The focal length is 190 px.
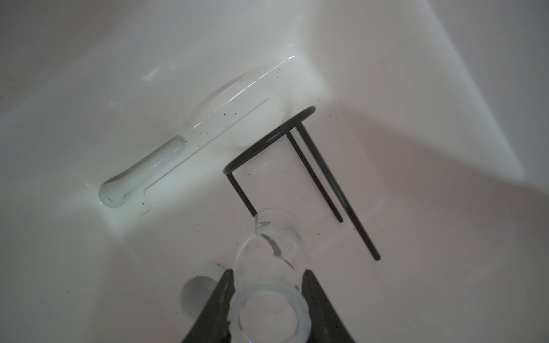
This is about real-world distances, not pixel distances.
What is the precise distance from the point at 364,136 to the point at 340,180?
0.164ft

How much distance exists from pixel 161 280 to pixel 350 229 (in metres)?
0.221

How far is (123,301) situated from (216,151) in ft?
0.543

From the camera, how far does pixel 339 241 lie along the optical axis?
217 millimetres

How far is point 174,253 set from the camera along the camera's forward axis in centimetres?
21.8

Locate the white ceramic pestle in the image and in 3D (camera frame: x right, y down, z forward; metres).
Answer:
[139,169], at (-0.136, -0.001, 0.204)

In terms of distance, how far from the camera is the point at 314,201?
0.703 ft

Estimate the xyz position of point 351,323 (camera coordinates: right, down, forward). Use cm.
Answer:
(9.7, 16.5, 22.2)

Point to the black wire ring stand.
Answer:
(326, 171)

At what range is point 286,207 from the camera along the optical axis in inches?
8.45

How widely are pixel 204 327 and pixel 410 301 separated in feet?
0.845

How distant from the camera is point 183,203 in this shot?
0.700 ft

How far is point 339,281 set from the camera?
21.9 cm

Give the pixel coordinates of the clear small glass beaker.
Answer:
(272, 255)

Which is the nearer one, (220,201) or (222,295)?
(222,295)

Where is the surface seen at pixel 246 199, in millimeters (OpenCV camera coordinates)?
(-24, 29, 214)

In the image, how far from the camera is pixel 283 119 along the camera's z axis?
0.207m

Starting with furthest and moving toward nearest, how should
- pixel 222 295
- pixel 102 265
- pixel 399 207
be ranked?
1. pixel 399 207
2. pixel 102 265
3. pixel 222 295

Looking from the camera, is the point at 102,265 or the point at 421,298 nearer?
the point at 102,265

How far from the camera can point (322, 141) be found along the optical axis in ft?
0.686
